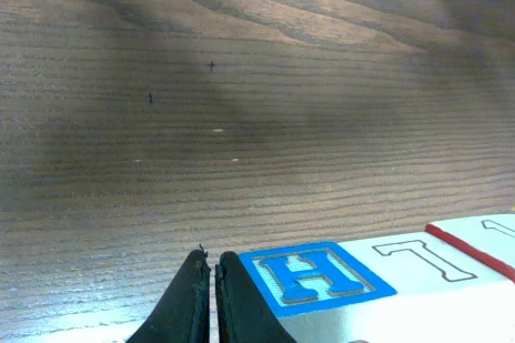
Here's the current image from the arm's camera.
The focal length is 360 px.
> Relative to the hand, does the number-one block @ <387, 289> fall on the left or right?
Right
